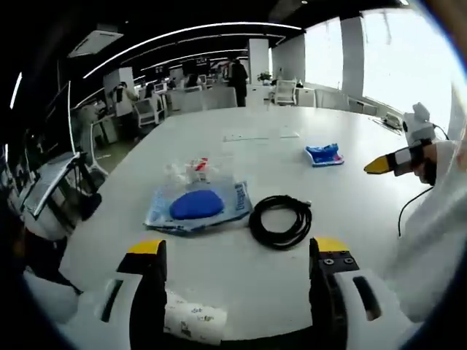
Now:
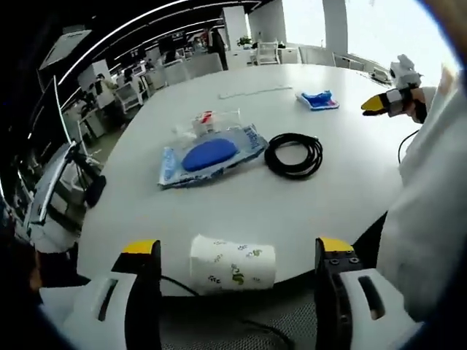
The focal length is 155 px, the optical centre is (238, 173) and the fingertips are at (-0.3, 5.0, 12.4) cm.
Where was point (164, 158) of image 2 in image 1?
[154, 198]
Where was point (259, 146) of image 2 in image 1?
[244, 209]
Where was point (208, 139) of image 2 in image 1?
[199, 188]
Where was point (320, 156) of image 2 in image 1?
[308, 225]
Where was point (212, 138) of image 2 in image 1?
[203, 189]
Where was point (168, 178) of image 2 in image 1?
[153, 219]
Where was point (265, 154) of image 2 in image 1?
[250, 217]
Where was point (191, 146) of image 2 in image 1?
[182, 192]
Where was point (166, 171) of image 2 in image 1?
[153, 212]
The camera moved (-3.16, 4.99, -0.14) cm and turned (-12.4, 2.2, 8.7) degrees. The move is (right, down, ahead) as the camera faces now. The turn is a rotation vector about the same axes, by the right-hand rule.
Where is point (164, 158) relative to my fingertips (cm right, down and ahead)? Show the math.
Same point in image 1: (154, 198)
Lens distortion: too large to triangulate
Depth ≈ 29.6 cm
Right of the camera ≈ -15.4 cm
Down from the camera ≈ -3.1 cm
Offset = (right, down, depth) - fingertips = (-15.4, -3.1, 29.6) - (-0.3, 5.0, 12.4) = (-15.1, -8.1, 17.2) cm
Is that point where the fingertips would close? no
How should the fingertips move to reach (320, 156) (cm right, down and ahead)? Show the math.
Same point in image 1: (308, 225)
Lens distortion: too large to triangulate
Depth ≈ 25.7 cm
Right of the camera ≈ 15.3 cm
Down from the camera ≈ -3.2 cm
Offset = (right, down, depth) - fingertips = (15.3, -3.2, 25.7) - (-0.3, 5.0, 12.4) = (15.6, -8.2, 13.3) cm
Is that point where the fingertips would close? no
